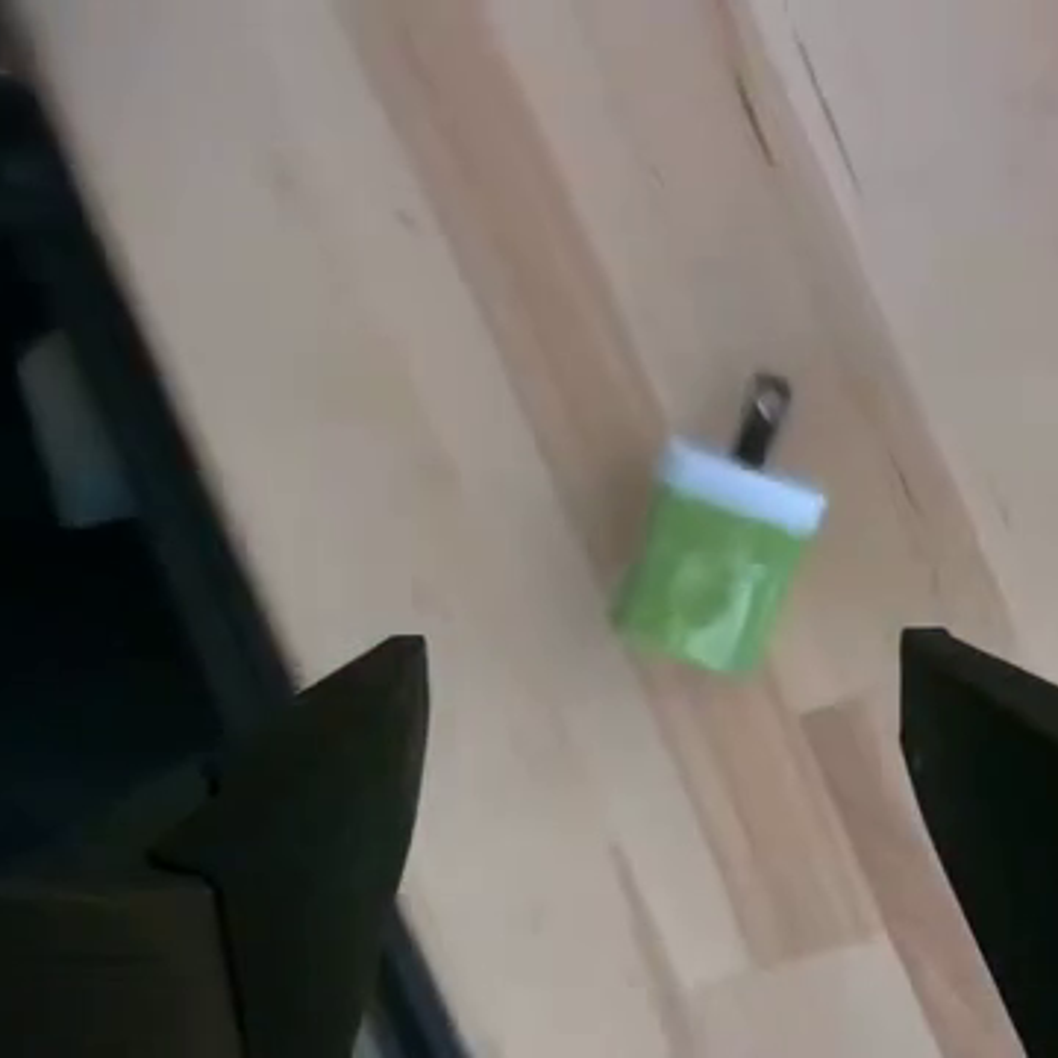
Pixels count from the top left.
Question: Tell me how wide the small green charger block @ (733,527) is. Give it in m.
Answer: 0.026 m

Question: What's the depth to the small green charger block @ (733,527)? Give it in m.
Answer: 0.158 m

